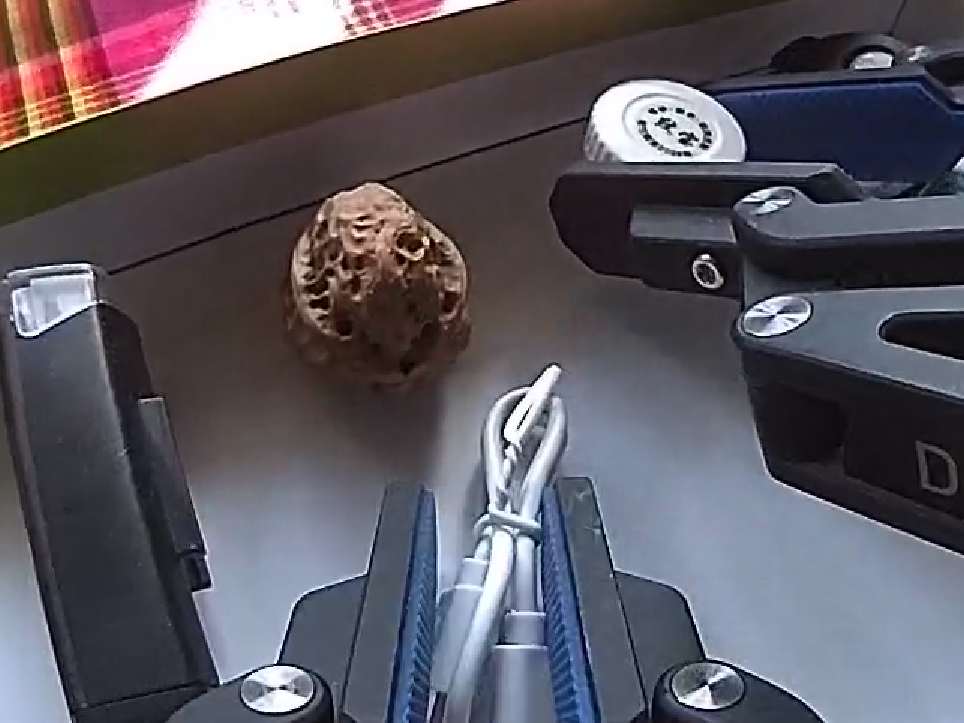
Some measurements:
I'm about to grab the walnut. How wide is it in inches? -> 1.0 inches
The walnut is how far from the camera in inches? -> 4.8 inches
